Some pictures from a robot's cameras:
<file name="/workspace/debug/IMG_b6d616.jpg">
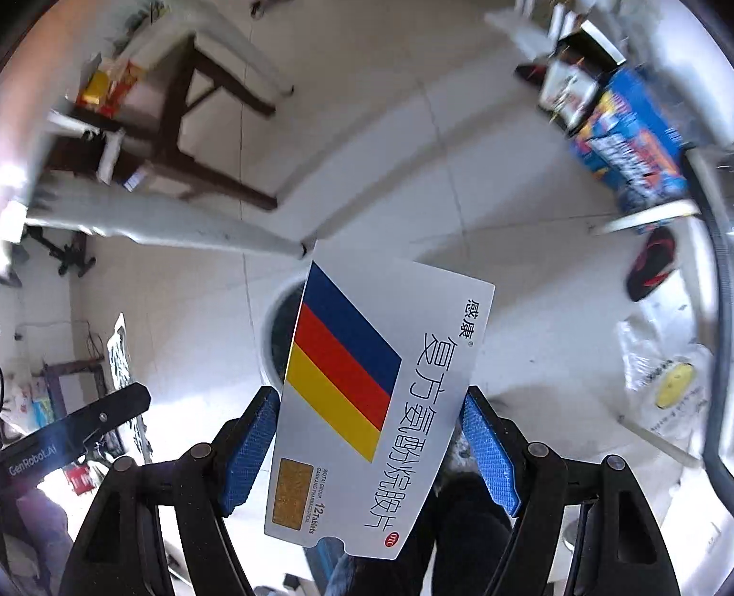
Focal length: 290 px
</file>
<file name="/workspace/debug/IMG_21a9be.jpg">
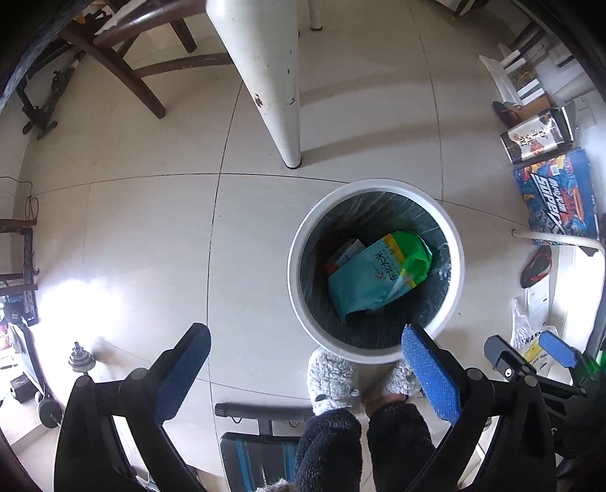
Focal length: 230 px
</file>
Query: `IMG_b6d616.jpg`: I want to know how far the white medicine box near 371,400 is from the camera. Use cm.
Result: 11 centimetres from the camera.
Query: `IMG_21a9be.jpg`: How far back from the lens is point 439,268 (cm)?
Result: That's 32 centimetres.
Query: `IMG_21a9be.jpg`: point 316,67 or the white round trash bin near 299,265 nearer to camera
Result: Closer: the white round trash bin near 299,265
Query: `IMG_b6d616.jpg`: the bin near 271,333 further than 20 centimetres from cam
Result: Yep
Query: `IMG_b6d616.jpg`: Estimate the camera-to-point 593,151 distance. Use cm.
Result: Close to 46 centimetres.
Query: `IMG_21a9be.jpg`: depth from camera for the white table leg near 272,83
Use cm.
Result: Its depth is about 20 centimetres.
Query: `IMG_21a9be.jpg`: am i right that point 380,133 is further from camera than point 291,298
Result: Yep
